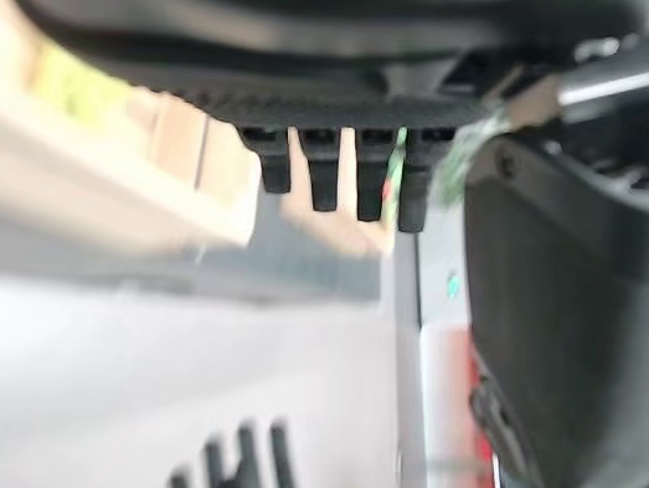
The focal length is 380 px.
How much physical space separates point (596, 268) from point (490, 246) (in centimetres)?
2.4

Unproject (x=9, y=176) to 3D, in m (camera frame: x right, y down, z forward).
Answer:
(-0.187, -0.040, 0.232)

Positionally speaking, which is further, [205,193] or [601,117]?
[205,193]

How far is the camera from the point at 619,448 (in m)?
0.066

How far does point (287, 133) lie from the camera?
0.110m

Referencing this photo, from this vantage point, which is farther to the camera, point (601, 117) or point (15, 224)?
point (15, 224)

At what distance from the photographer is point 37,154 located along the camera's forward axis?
8.42 inches

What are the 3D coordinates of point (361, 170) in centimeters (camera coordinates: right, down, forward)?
(1.2, -2.3, 11.6)

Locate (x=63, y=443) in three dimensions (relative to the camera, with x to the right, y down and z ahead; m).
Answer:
(-0.489, 0.376, 0.726)

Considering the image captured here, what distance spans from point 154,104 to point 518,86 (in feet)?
1.413

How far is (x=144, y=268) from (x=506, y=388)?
436mm

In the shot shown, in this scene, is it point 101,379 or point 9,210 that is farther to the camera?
point 101,379

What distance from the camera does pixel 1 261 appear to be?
391mm

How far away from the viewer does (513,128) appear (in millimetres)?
75

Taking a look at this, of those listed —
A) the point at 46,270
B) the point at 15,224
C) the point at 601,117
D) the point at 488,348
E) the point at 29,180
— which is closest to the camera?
the point at 601,117

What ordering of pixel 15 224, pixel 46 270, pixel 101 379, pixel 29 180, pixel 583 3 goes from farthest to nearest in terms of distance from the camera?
pixel 101 379
pixel 46 270
pixel 15 224
pixel 29 180
pixel 583 3

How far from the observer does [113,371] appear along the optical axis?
84.3 cm

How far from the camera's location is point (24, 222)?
297mm

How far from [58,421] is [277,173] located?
84.2 cm

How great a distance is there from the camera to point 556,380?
70 millimetres

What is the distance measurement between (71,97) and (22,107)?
15.5 cm

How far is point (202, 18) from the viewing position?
45 mm

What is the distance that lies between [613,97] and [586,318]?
36 mm
